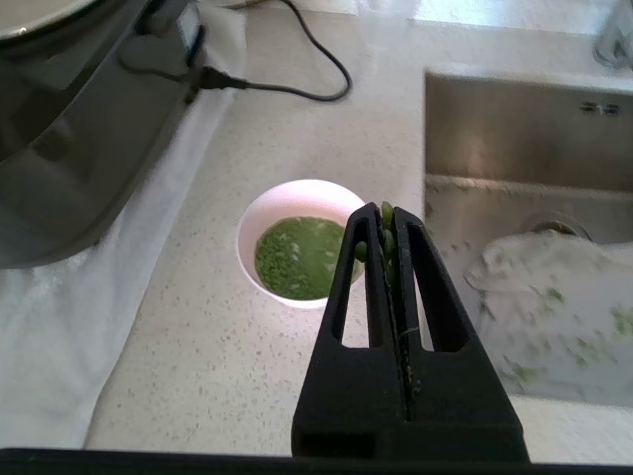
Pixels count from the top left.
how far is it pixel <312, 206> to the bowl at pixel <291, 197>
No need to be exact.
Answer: 1in
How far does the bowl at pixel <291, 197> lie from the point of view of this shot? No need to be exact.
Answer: 16in
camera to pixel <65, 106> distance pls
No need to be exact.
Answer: 11in
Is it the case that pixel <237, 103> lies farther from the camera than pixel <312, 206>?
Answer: Yes
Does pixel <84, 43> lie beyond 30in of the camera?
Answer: No
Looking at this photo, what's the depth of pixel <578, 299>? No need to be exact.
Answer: 22in
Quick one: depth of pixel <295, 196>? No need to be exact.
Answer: 16in
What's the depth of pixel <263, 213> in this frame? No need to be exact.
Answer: 15in
